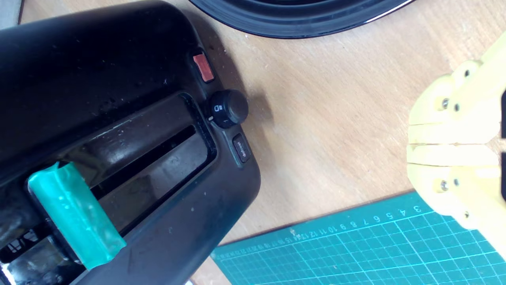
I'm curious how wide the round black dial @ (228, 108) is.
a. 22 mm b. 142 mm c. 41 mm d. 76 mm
c
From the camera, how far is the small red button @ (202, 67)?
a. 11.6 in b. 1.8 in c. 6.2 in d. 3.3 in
a
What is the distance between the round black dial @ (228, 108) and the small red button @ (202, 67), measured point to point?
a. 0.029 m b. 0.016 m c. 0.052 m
c
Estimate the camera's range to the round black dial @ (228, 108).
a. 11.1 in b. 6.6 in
a
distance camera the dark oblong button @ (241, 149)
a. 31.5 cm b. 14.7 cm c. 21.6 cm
a
